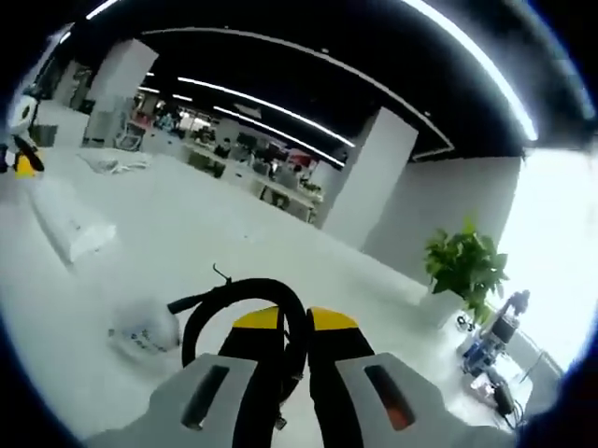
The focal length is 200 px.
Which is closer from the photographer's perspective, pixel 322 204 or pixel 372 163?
pixel 372 163

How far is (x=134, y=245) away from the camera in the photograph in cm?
21.2

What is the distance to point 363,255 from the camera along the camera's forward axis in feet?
3.38

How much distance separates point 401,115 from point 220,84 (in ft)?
13.89

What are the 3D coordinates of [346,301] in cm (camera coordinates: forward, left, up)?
(40.5, -10.8, -17.1)

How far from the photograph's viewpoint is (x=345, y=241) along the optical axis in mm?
2796

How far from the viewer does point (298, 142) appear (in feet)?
16.38

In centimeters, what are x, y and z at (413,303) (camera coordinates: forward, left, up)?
(61.6, -44.3, -30.6)

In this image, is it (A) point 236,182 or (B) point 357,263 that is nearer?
(B) point 357,263

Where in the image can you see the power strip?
[64,224]

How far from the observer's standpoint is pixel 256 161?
4070 mm

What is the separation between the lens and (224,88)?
3.86 metres

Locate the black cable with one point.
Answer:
(234, 291)

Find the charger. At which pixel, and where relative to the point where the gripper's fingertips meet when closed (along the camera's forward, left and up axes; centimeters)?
[145,331], offset (-0.8, 15.0, -4.3)

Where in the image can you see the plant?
(467, 266)

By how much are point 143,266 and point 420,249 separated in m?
2.90

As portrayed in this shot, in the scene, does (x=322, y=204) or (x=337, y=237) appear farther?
(x=322, y=204)

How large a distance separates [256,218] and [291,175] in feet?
12.83

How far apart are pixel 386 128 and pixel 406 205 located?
1.45m

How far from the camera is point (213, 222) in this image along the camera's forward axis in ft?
1.47

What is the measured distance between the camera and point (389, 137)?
96.81 inches
